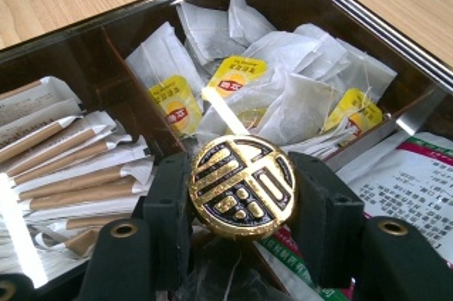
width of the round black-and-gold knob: 28 mm
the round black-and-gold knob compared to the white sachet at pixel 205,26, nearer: The round black-and-gold knob
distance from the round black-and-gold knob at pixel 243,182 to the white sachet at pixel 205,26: 129 mm
